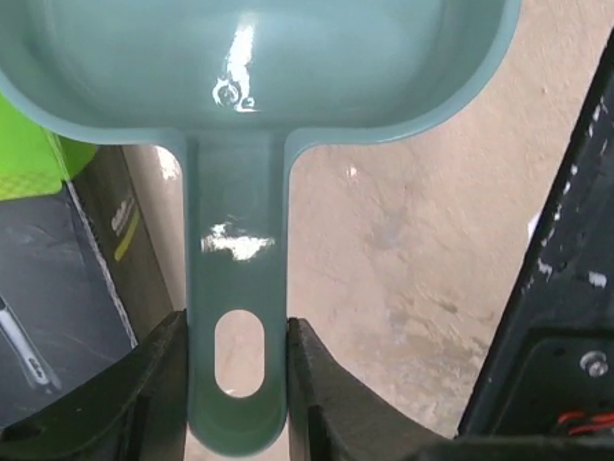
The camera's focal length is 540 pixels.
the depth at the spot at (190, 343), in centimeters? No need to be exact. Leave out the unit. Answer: 13
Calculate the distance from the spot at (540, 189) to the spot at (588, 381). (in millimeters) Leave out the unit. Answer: 133
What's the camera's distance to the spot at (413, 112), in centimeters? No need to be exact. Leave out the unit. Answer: 13
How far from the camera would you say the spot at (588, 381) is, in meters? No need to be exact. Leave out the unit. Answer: 0.31
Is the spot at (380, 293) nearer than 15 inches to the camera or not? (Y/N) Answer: Y
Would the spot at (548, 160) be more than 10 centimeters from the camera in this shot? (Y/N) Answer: Y
